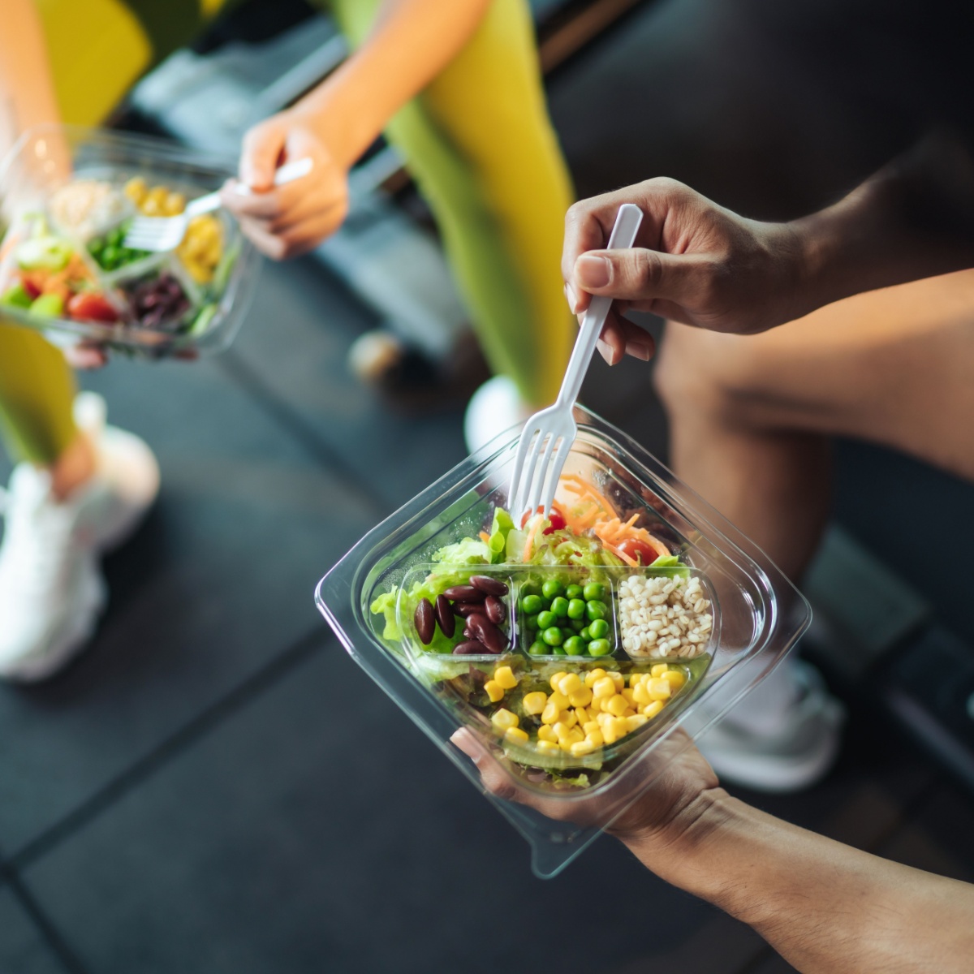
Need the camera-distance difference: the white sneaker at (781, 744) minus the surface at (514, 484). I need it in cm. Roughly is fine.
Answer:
Roughly 39 centimeters
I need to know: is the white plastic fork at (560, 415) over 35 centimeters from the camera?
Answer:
Yes
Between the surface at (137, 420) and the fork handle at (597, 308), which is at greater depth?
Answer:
The surface at (137, 420)
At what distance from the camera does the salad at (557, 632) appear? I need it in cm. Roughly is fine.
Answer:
Roughly 65 centimeters
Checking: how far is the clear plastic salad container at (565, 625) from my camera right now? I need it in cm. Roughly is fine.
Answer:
Roughly 66 centimeters
